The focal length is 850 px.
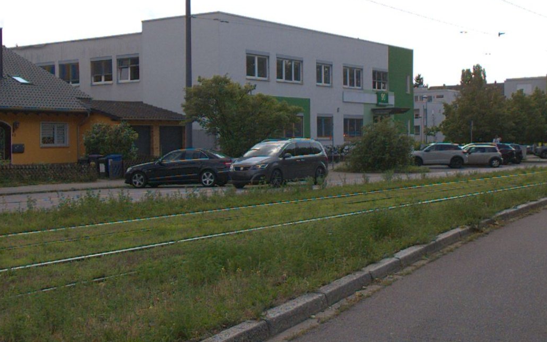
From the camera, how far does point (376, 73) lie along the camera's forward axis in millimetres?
71511

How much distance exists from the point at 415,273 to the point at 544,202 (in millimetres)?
10102

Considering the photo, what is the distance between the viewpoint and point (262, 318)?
22.0 ft

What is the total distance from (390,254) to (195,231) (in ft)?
16.7

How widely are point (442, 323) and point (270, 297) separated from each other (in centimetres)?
142

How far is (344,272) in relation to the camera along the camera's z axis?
28.9ft

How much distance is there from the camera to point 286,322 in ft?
22.1

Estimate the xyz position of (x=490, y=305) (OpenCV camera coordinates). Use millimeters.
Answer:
(1968, 1158, 7886)

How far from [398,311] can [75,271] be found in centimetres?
406

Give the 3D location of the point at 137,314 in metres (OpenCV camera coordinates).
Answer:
(-1.09, 1.09, 6.77)

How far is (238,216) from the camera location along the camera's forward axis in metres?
17.3

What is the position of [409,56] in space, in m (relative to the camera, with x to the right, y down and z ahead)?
(12.15, -9.78, 76.71)

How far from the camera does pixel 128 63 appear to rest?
187ft

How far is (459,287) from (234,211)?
10181mm

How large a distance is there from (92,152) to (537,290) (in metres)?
33.8

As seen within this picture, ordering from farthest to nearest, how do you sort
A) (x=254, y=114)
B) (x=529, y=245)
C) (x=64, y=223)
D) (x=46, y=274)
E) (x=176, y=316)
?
1. (x=254, y=114)
2. (x=64, y=223)
3. (x=529, y=245)
4. (x=46, y=274)
5. (x=176, y=316)

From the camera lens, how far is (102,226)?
50.3ft

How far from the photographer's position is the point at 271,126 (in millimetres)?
38982

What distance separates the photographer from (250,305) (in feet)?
23.1

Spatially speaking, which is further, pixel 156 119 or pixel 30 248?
pixel 156 119

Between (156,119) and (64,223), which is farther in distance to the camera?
(156,119)

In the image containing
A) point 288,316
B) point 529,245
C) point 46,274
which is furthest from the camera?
point 529,245

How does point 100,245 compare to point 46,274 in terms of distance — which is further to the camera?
point 100,245
